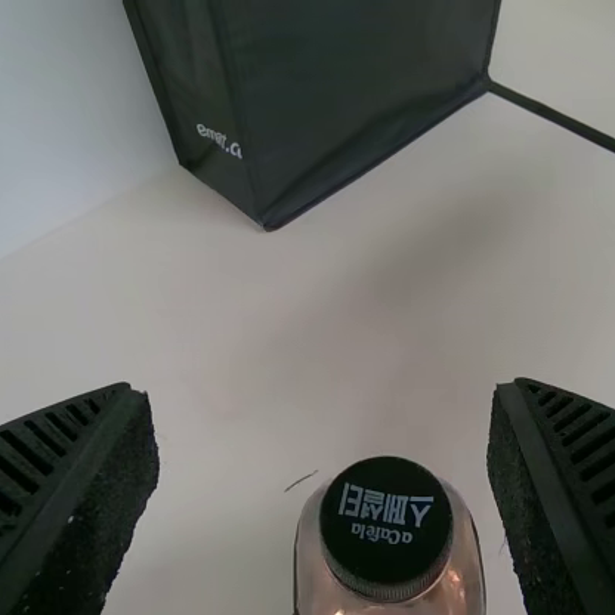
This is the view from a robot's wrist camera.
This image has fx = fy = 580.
Estimate how far from the lens the bottle is.
0.158 m
Determine the physical width of the black cap.
0.037 m
What distance is there between the black cap at (x=385, y=521) and the bottle at (x=388, y=561)?
0.011 m
